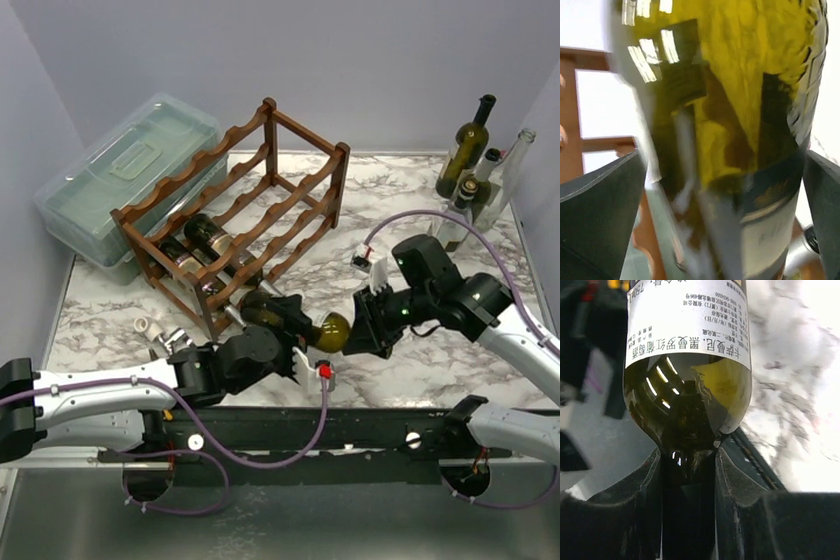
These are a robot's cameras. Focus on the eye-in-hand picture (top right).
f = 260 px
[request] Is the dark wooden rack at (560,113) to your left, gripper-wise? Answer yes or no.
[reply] yes
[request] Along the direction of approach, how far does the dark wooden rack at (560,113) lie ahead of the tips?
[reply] The approach-axis offset between the TCP and the dark wooden rack at (560,113) is 123 millimeters.
